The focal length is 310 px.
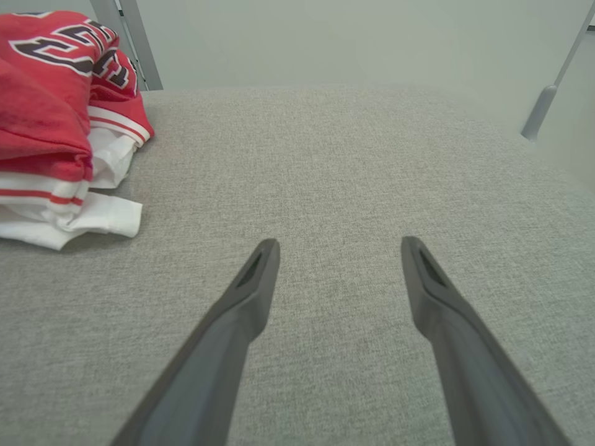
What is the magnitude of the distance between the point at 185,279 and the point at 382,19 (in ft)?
2.204

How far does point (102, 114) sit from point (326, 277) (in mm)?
210

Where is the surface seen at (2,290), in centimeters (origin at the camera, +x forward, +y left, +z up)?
(16.6, 15.2, -3.5)

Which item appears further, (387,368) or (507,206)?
(507,206)

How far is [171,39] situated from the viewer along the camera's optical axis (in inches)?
24.17

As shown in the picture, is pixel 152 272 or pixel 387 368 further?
pixel 152 272

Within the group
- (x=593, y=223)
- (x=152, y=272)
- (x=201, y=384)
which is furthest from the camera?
(x=593, y=223)

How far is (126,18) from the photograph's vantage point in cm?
58.2

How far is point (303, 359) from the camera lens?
139 mm

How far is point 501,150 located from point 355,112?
14.7 cm

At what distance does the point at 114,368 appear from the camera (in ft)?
0.456

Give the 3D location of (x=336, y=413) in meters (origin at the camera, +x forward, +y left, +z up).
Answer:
(0.125, -0.016, -0.080)

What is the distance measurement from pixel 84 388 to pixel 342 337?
113 mm

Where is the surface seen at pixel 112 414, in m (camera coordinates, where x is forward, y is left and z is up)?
(0.127, 0.074, -0.077)

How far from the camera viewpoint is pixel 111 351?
144 mm

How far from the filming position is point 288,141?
0.871 feet

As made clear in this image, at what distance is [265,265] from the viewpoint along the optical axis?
3.74 inches

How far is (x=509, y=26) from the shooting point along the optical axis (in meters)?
0.625

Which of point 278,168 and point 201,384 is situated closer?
point 201,384

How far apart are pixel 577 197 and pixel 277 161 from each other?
0.245m

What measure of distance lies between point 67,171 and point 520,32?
2.900ft

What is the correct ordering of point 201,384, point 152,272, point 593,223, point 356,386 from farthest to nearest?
1. point 593,223
2. point 152,272
3. point 356,386
4. point 201,384

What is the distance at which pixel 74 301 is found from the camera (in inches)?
6.33
